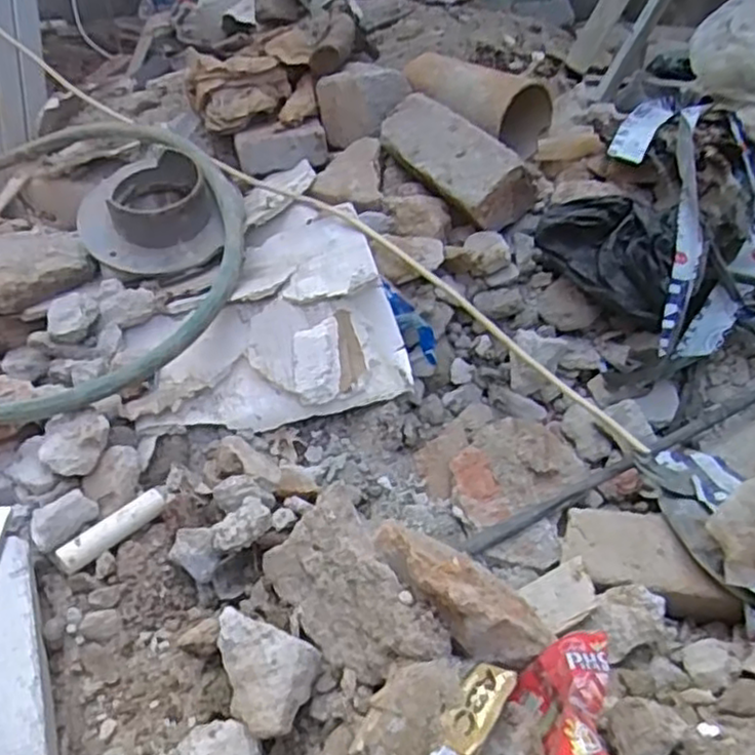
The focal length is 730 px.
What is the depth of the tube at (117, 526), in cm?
60.8
